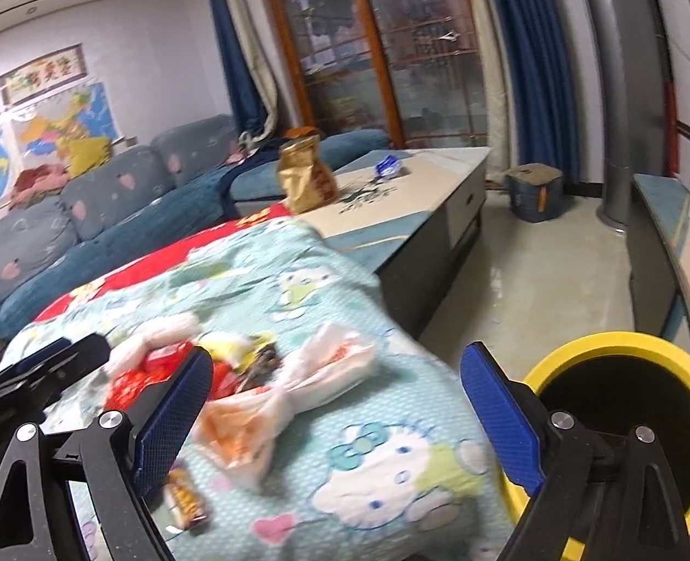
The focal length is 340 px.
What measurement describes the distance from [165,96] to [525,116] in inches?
124.38

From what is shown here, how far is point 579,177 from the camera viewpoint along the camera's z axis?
158.9cm

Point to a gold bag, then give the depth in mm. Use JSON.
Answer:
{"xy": [306, 179], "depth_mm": 1116}

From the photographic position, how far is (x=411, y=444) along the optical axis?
223mm

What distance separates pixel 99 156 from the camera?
7.214 ft

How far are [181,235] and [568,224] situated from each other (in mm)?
2306

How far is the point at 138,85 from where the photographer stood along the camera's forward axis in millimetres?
2381

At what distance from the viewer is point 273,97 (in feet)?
8.103

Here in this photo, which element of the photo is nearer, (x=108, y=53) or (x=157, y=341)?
(x=157, y=341)

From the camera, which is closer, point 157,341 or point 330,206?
point 157,341

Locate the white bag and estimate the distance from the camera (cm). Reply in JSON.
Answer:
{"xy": [289, 391], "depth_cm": 25.2}

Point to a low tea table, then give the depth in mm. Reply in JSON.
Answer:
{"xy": [415, 189], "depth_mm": 1128}

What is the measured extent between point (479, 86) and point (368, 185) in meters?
1.418

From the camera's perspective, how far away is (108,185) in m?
2.123

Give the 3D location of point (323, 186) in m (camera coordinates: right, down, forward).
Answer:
(-0.076, -0.338, 1.171)

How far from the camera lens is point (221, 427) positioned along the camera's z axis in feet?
0.714

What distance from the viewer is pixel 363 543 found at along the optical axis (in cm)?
17.9

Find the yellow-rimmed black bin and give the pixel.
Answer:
(633, 408)

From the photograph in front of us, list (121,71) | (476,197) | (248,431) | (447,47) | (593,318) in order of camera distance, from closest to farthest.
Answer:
(248,431) < (593,318) < (476,197) < (447,47) < (121,71)

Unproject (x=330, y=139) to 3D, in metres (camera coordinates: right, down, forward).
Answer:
(-0.099, -0.973, 2.188)

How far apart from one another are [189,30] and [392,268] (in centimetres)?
369.1
